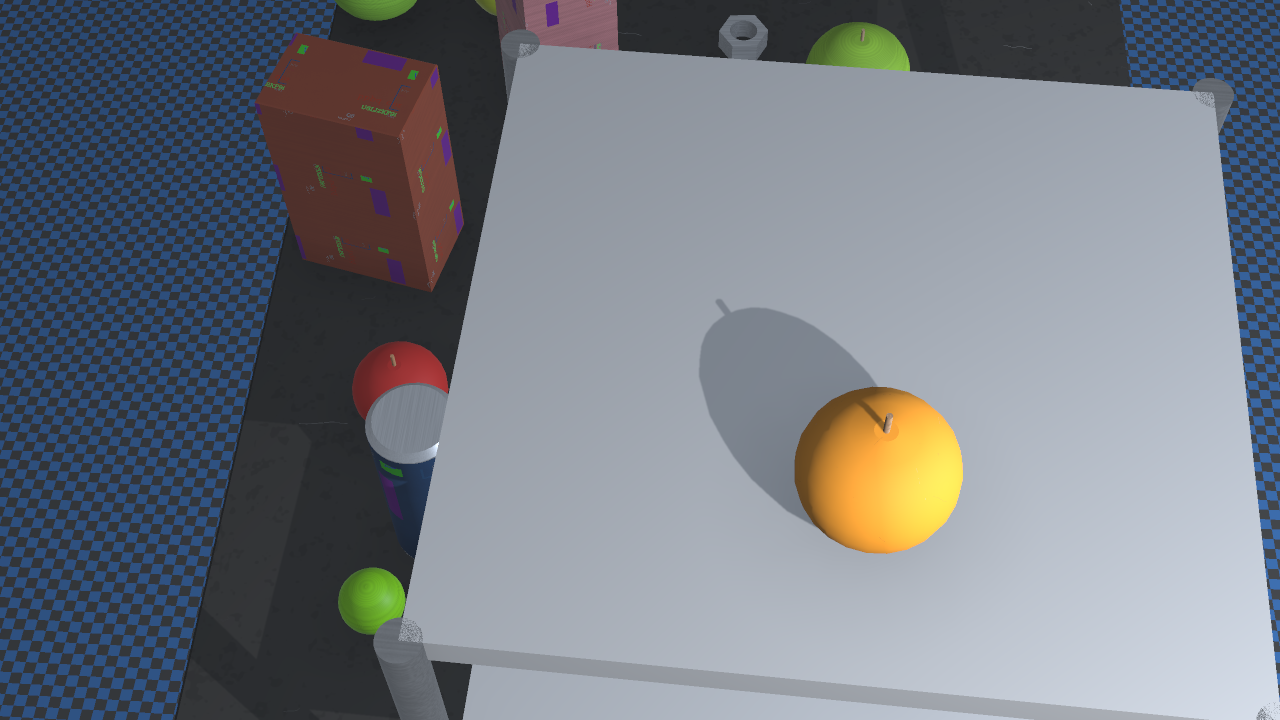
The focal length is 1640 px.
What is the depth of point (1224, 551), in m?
0.619
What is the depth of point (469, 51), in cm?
125.6
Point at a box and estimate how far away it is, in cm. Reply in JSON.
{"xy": [363, 159], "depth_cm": 102.7}
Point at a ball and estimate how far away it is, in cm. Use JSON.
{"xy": [370, 599], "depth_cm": 96.4}
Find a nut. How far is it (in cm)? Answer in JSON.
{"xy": [743, 29], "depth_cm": 125.5}
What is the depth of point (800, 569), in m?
0.617
